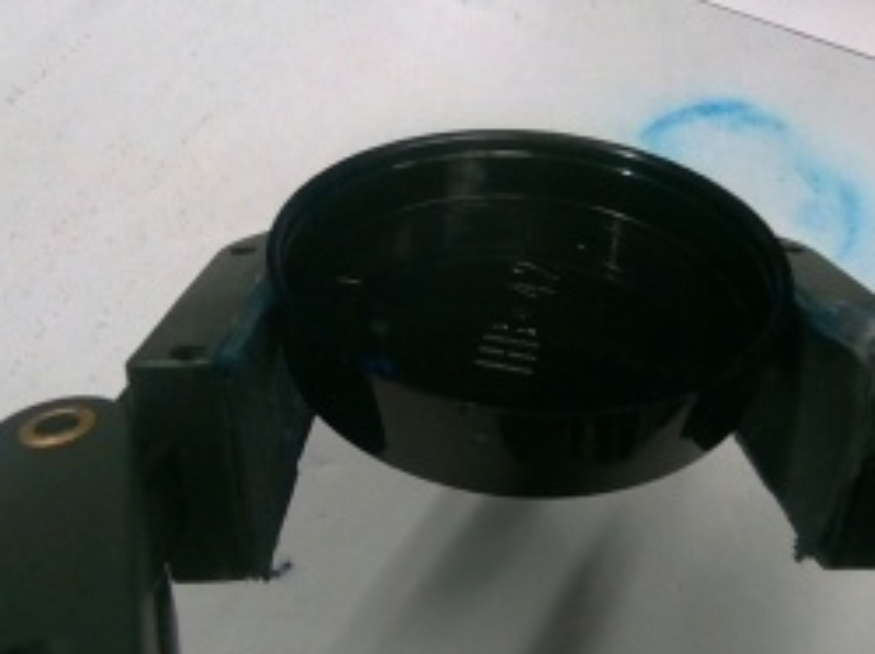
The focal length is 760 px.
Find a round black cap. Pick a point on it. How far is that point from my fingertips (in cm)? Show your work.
Where the fingertips would meet: pixel (506, 303), depth ≈ 10.8 cm
Round black cap: pixel (526, 313), depth ≈ 9.9 cm
Ahead = object depth - fingertip depth = 9.9 - 10.8 = -0.9 cm
Right of the fingertips ≈ 0.2 cm
Down from the fingertips ≈ 0.2 cm
Straight-line distance = sqrt(ahead^2 + right^2 + down^2) = sqrt((-0.9)^2 + 0.2^2 + 0.2^2) = 0.9 cm
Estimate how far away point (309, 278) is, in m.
0.093
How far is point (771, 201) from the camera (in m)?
0.153
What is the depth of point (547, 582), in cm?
12.3
